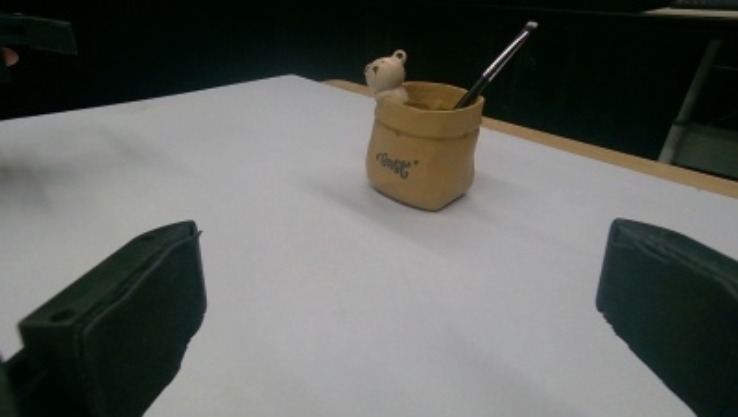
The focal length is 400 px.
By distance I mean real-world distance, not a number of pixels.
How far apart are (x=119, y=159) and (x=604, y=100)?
176.0cm

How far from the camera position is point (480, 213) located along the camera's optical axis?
30.3 cm

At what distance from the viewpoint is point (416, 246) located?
264 millimetres

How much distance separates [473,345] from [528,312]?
1.62 inches

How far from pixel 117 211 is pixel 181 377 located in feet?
0.571

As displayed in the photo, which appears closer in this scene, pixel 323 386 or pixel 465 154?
pixel 323 386

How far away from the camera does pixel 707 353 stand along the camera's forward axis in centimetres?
6.4

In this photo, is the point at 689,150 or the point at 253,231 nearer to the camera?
the point at 253,231

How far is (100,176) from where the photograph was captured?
341mm

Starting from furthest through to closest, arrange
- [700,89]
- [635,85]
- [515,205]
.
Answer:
1. [635,85]
2. [700,89]
3. [515,205]

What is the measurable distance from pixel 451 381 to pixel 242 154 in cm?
29.9

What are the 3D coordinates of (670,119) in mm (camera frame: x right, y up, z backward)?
(1128, 335, -1503)

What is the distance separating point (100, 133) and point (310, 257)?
13.17 inches

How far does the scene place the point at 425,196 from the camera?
0.293 metres

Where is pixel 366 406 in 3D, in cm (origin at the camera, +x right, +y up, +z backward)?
(-0.1, -8.1, -16.5)

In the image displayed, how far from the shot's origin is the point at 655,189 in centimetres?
34.2

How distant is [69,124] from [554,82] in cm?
172.4

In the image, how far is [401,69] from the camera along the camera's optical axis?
28.0 centimetres

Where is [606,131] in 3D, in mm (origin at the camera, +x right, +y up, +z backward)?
(976, 315, -1655)

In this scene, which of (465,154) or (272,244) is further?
(465,154)

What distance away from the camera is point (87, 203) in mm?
300

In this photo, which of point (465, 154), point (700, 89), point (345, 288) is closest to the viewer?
point (345, 288)

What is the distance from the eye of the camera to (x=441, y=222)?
0.290m
